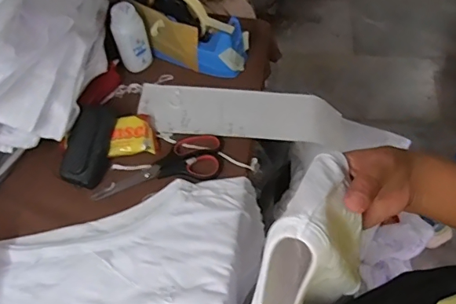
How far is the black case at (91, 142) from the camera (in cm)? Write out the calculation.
Opposite edges: (101, 104), (80, 187)
Real size ≈ 11.6 cm
Apparent size = sqrt((101 - 80)^2 + (187 - 104)^2) = 86 px
Focal length ≈ 450 px
Distance = focal length * real size / apparent size = 450 * 11.6 / 86 = 60.7 cm
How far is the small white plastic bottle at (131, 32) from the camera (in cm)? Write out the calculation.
Opposite edges: (117, 2), (142, 71)
Real size ≈ 10.6 cm
Apparent size = sqrt((142 - 117)^2 + (71 - 2)^2) = 73 px
Distance = focal length * real size / apparent size = 450 * 10.6 / 73 = 65.3 cm
